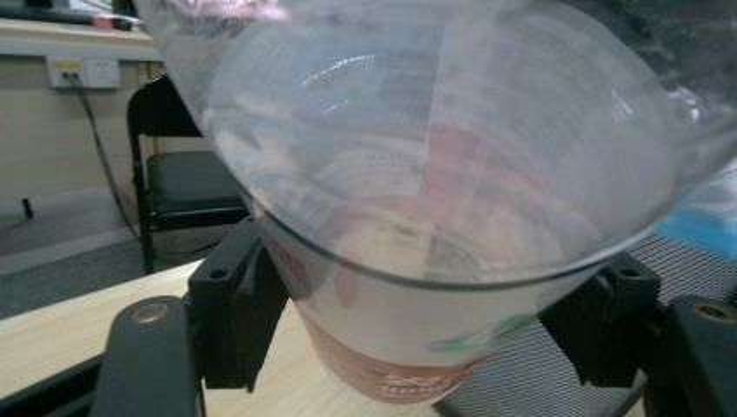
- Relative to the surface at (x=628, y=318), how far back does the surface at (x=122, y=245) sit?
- 1340 mm
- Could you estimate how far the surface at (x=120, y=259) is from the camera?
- 1347 mm
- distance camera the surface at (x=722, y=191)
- 146 mm
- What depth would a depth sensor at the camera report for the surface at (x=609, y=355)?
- 74 mm
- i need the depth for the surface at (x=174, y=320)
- 63 mm
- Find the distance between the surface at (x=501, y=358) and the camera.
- 269 mm
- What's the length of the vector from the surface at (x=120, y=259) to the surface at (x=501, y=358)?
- 1462 mm
